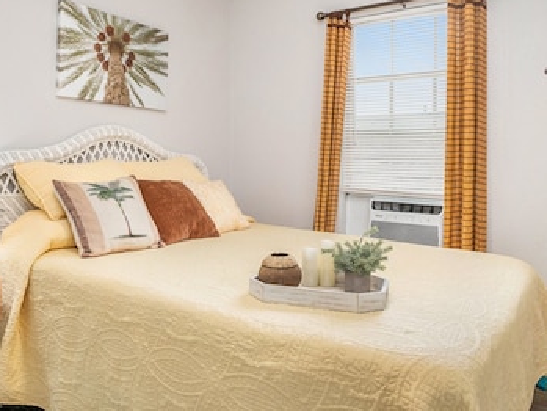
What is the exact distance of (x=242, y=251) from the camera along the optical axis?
7.83ft

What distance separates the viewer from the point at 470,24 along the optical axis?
9.24 feet

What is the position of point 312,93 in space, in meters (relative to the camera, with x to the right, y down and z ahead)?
(0.29, -0.84, 3.60)

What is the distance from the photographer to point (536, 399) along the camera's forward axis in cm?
262

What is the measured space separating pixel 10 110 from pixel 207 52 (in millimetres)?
1695

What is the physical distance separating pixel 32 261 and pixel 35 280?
0.08 m

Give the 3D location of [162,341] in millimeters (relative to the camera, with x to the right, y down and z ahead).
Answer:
(-358, 429, 1598)

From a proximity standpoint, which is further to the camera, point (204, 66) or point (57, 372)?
point (204, 66)

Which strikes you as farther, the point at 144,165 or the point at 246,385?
the point at 144,165

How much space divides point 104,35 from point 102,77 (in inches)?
10.4

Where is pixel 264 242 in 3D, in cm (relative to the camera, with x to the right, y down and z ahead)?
(-5, 19, 267)

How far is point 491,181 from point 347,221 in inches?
40.2

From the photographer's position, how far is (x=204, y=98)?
379 cm

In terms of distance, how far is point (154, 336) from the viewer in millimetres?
1622

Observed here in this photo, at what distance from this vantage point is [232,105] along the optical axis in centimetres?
403

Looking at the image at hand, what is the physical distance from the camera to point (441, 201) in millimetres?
3153

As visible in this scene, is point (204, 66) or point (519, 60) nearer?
point (519, 60)

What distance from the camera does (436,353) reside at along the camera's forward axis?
121 cm

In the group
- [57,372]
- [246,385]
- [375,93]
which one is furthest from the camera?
[375,93]

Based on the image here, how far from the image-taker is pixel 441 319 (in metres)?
1.45

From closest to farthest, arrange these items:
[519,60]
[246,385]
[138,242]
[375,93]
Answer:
[246,385] < [138,242] < [519,60] < [375,93]

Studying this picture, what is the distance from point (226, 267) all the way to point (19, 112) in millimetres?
1497

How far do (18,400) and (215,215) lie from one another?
52.1 inches
